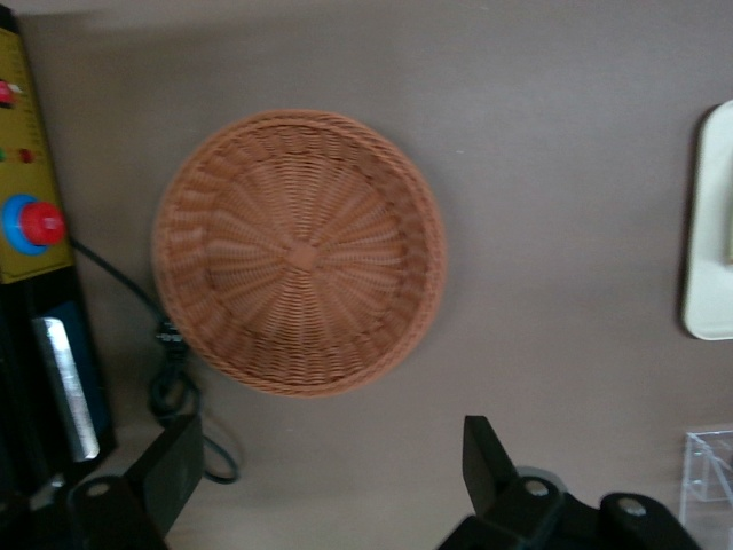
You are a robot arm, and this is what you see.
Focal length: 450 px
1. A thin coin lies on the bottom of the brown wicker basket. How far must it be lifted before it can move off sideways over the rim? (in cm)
about 4.2cm
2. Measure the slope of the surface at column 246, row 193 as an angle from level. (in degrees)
about 3°
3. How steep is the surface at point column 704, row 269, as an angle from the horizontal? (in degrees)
about 1°
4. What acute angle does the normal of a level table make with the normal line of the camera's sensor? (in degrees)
about 12°
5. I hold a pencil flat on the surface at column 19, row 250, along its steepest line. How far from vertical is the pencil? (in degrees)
about 0°
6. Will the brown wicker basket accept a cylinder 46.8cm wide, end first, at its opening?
no
